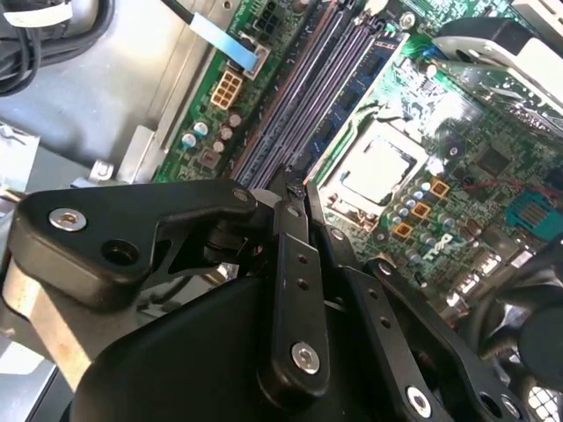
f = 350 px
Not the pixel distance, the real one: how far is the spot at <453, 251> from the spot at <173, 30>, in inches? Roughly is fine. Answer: I'd say 10 inches.
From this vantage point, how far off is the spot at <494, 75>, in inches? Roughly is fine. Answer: Roughly 6 inches from the viewpoint.
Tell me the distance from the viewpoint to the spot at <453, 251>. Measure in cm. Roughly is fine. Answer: Maybe 26 centimetres.
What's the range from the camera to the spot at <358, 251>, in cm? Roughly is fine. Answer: About 26 centimetres from the camera.
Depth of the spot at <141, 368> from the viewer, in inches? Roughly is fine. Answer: Depth: 2 inches.
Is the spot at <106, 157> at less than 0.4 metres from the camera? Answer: Yes.
